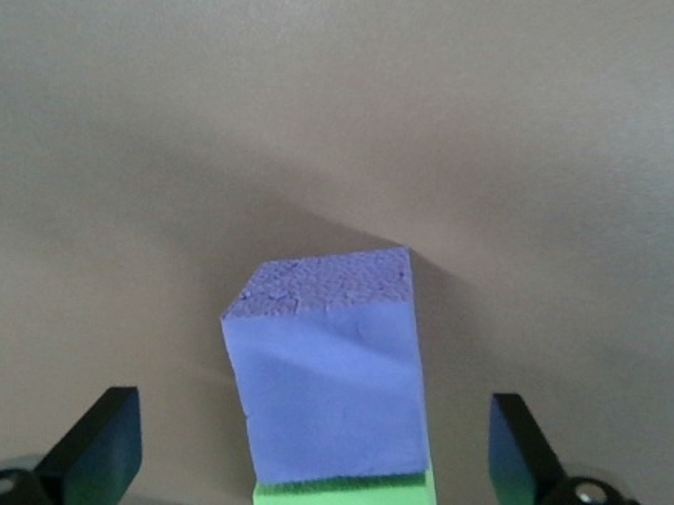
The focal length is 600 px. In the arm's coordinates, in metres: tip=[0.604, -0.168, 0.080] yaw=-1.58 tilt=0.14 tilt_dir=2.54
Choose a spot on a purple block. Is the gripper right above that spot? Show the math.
Purple block: pixel (320, 330)
Spot straight below the gripper: (327, 374)
Gap right in the picture ~ -0.002 m
Gap up in the picture ~ 0.015 m
Picture right, in the arm's axes = (cos(yaw), sin(yaw)) = (cos(-1.58), sin(-1.58)) = (-0.009, -1.000)
Picture up, in the arm's axes = (-sin(yaw), cos(yaw)) = (1.000, -0.009)
Move = gap right * picture right + gap up * picture up = -0.002 * (-0.009, -1.000) + 0.015 * (1.000, -0.009) = (0.015, 0.002) m
New position = tip + move = (0.604, -0.168) + (0.015, 0.002) = (0.619, -0.166) m
Length of the move = sqrt(0.015**2 + 0.002**2) = 0.015 m
Lined up (within 0.02 m)? 0.015 < 0.02, so yes
